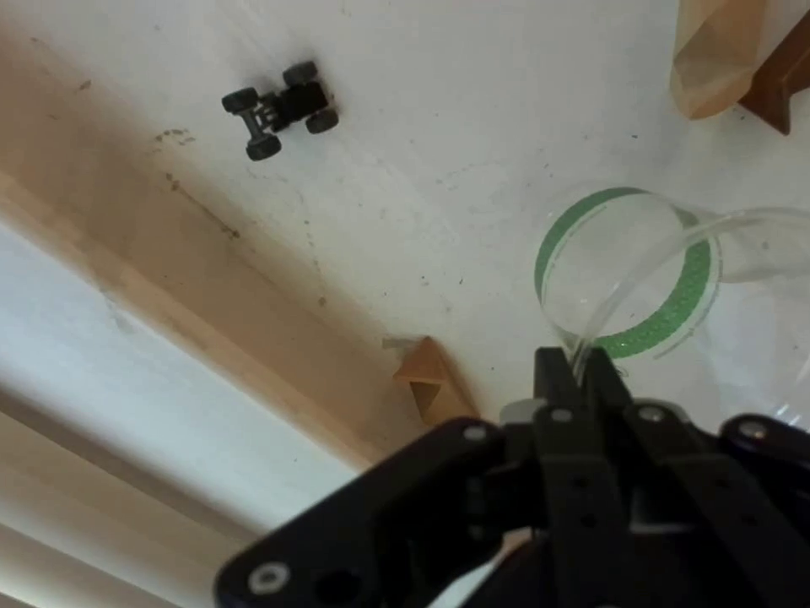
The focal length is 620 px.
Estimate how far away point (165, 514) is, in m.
0.23
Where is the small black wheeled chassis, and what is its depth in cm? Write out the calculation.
Location: (284, 109)
Edges: (247, 127), (327, 91)
Apparent size = √((327 − 247)² + (127 − 91)²) = 88 px
Physical size ≈ 3.4 cm
Depth = focal length × physical size ÷ apparent size = 620 × 3.4 ÷ 88 = 24.0 cm
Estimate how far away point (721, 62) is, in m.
0.24
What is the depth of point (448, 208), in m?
0.28
